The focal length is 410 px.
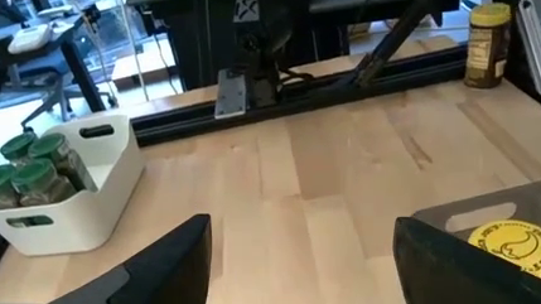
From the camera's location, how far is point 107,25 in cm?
320.4

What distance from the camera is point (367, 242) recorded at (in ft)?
1.34

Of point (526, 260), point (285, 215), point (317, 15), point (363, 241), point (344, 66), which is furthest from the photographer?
point (317, 15)

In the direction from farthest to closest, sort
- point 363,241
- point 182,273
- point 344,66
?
1. point 344,66
2. point 363,241
3. point 182,273

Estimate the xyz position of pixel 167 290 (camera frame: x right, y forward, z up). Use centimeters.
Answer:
(-1.8, 6.9, -2.4)

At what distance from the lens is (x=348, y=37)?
923 millimetres

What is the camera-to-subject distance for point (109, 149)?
597 millimetres

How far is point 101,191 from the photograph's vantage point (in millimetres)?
474

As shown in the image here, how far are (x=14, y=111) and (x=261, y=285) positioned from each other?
142.41 inches

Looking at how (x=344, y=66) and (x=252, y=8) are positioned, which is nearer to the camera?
(x=252, y=8)

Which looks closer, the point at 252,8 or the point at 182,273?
the point at 182,273

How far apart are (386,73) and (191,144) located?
333mm

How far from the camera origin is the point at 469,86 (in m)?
0.61

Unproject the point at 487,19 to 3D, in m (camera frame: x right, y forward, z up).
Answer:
(0.285, 0.550, 0.174)

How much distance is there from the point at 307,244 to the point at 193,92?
449 millimetres

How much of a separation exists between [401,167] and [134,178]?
1.157ft

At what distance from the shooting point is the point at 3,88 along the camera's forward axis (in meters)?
2.75

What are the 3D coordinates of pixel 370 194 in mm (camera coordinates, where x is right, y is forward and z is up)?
(112, 464, -49)

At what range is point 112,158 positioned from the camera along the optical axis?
0.60 metres

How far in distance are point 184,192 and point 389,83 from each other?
352mm

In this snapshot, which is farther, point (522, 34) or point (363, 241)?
point (522, 34)

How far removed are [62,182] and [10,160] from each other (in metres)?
0.09

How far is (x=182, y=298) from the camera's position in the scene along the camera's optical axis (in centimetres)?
7.8
